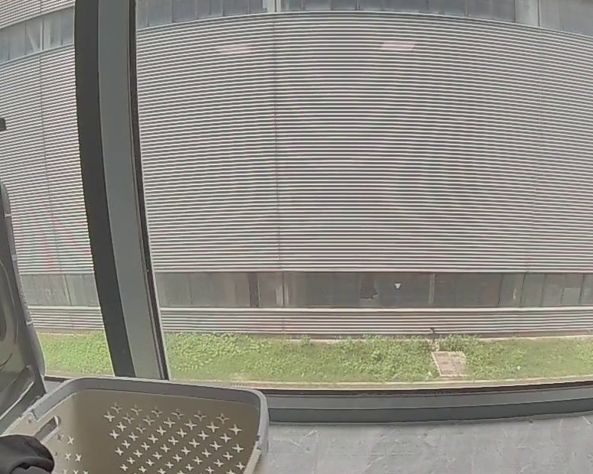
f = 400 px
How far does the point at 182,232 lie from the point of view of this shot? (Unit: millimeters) About 1033 millimeters.
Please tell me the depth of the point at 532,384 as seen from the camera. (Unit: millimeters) About 1044 millimeters.
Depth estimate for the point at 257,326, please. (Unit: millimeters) About 1071 millimeters.
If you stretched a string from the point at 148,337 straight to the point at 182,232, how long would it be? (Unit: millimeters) About 308 millimeters.
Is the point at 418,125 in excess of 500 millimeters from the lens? Yes.
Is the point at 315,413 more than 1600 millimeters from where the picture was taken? No.
